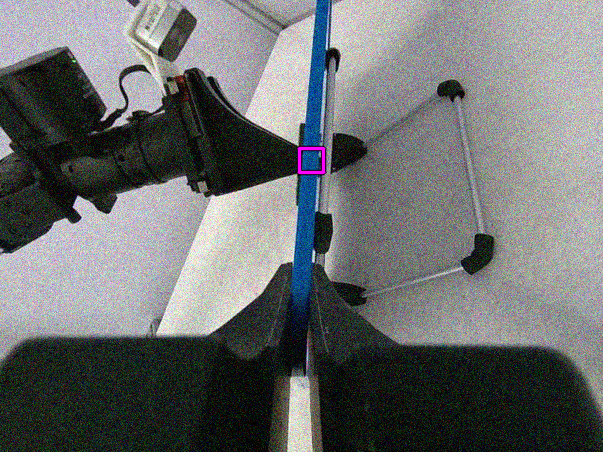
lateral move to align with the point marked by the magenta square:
Right 5mm
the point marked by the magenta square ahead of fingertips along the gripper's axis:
22mm
